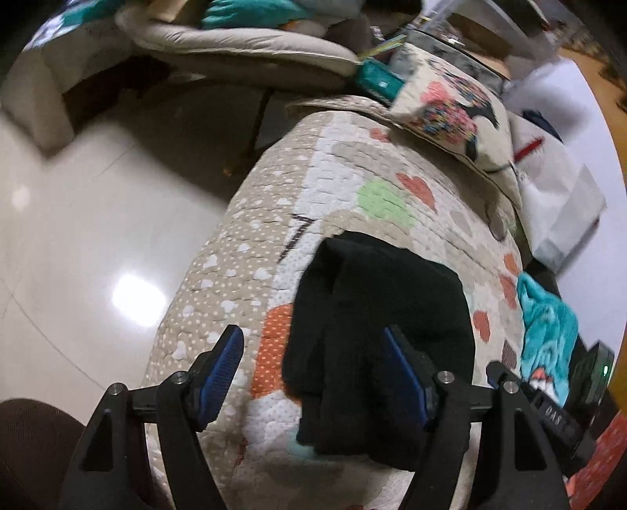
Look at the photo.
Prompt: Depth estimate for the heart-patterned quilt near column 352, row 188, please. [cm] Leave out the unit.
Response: 29.7

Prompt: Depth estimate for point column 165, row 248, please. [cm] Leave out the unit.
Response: 49.3

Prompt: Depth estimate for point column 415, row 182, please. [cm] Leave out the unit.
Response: 38.3

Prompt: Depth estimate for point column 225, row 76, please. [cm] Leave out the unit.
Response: 36.2

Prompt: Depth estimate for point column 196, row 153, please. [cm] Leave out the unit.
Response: 64.3

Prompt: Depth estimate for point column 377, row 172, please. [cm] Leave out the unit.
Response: 33.9

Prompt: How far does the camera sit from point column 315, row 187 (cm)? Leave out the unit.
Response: 27.6

